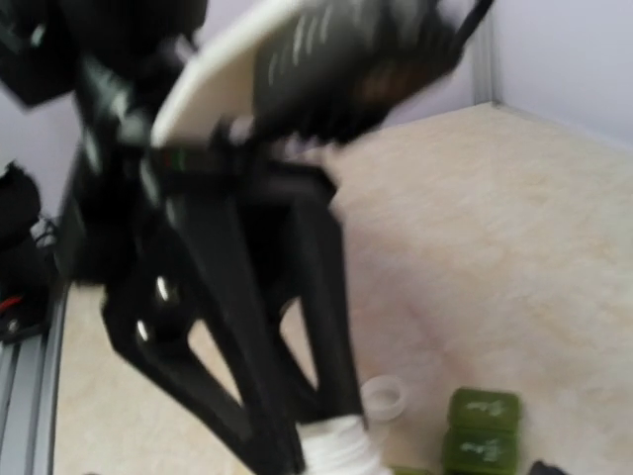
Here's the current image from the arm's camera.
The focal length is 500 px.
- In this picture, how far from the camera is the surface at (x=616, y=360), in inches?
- 12.5 in
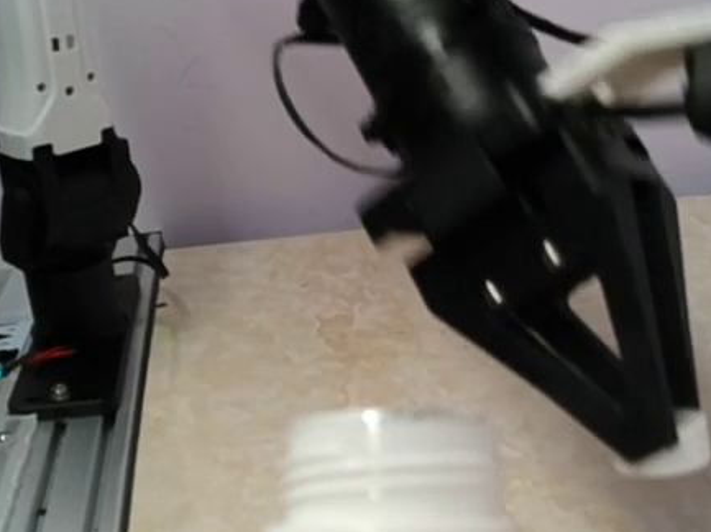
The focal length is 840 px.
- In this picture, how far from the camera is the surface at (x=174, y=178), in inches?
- 31.0 in
